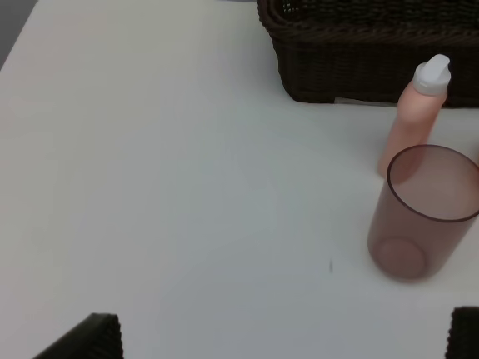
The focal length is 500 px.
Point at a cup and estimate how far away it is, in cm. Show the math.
Pixel: (434, 196)
Edge pixels: (378, 266), (460, 153)
Apparent size = √((460 - 378)² + (266 - 153)²) = 140 px
Physical size ≈ 10.8 cm
Depth = focal length × physical size / apparent size = 500 × 10.8 / 140 = 38.6 cm
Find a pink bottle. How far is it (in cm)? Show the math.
Pixel: (421, 102)
Edge pixels: (397, 108), (432, 124)
Apparent size = √((432 - 397)² + (124 - 108)²) = 38 px
Physical size ≈ 3.2 cm
Depth = focal length × physical size / apparent size = 500 × 3.2 / 38 = 42.1 cm
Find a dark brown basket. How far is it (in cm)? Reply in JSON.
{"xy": [348, 49], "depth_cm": 45.6}
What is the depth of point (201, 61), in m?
0.556
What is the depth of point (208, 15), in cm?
60.4
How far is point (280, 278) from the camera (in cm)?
40.8
